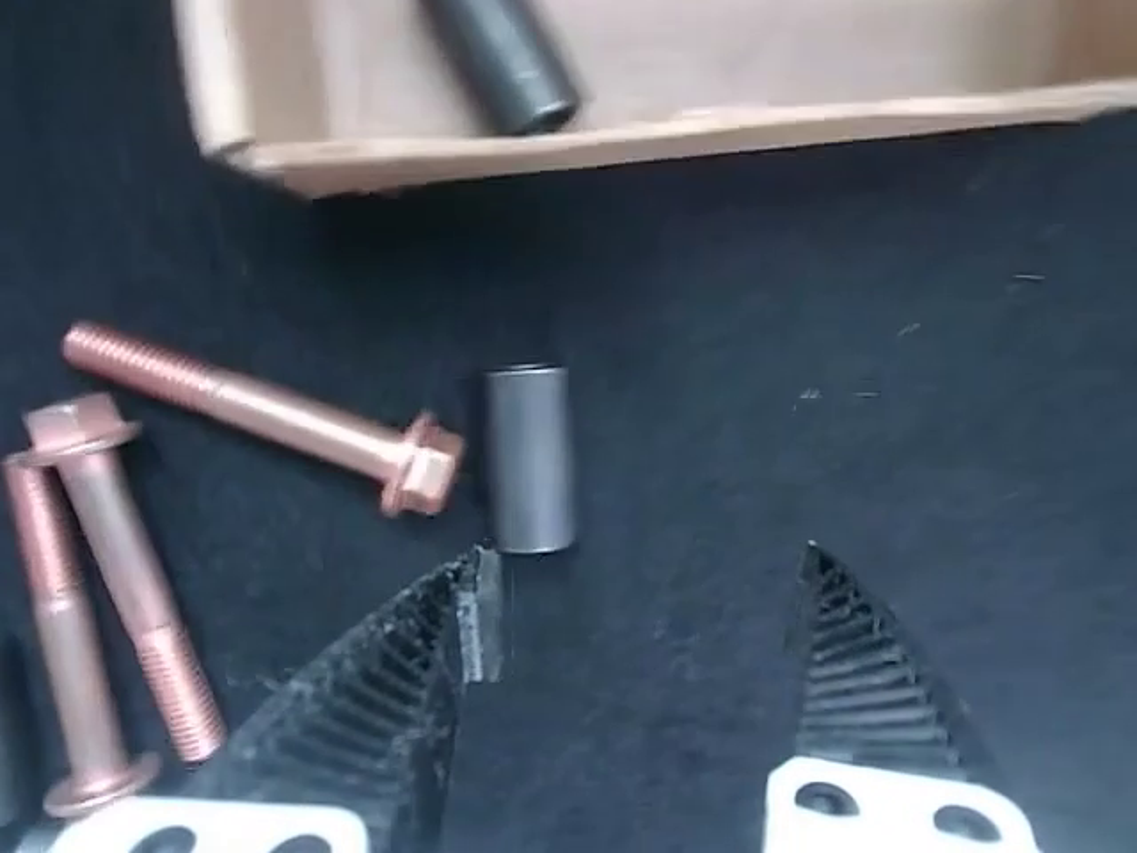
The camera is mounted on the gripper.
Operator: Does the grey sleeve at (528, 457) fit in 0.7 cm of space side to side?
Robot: no
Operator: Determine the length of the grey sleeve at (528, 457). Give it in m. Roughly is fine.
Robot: Probably 0.04 m.
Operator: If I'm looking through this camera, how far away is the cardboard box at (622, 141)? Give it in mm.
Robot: About 111 mm from the camera.
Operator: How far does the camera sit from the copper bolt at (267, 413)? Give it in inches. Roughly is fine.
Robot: I'd say 6 in.
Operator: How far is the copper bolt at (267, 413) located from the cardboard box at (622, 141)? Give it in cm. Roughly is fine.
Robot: Roughly 9 cm.
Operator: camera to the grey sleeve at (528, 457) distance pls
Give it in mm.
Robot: It's roughly 152 mm from the lens.
